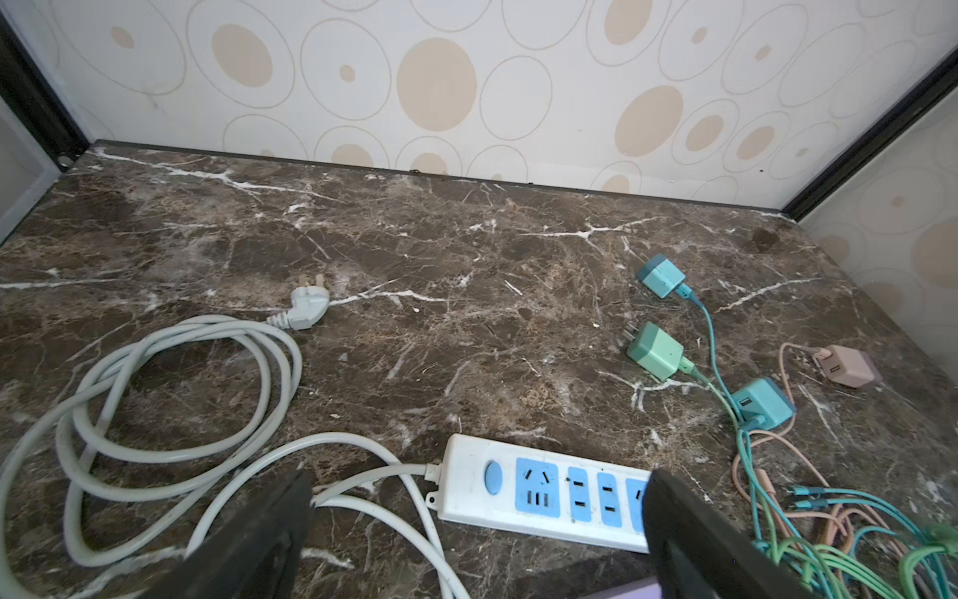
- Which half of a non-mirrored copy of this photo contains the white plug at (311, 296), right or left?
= left
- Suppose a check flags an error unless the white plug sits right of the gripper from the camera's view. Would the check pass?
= no
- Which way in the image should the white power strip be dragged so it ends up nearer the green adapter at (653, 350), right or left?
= right
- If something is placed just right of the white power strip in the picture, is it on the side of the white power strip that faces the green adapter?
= yes
